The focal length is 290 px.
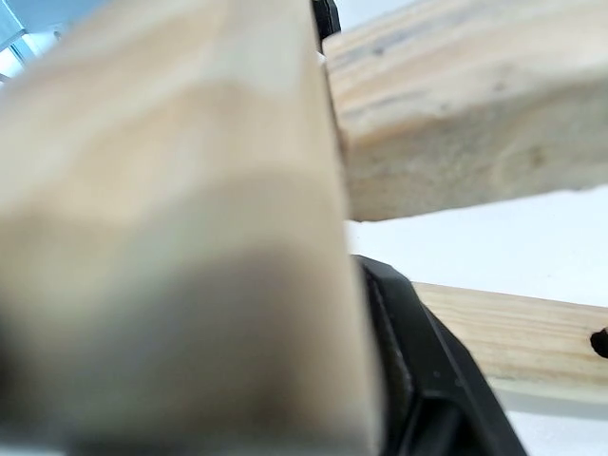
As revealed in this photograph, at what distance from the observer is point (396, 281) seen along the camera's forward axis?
0.243 ft

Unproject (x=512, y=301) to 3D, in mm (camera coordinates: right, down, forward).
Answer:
(86, 24, 119)

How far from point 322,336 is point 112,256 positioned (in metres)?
0.054

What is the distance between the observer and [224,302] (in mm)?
66

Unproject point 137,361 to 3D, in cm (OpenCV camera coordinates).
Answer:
(-3.5, 2.5, 6.1)

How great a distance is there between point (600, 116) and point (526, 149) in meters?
0.014

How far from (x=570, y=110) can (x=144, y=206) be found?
102 mm

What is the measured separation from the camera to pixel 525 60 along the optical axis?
65 mm

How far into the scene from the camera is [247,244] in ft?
0.235

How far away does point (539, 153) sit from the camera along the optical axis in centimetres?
6.8

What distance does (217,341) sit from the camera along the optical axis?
63 millimetres

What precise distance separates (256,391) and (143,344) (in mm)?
27

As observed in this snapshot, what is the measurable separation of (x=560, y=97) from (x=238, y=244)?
78 mm

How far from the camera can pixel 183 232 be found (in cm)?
7.1

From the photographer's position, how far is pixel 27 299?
66 mm

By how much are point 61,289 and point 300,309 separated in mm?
58

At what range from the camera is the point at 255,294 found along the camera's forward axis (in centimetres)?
6.7

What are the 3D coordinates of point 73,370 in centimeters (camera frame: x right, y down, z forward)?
(-5.0, 2.7, 6.2)
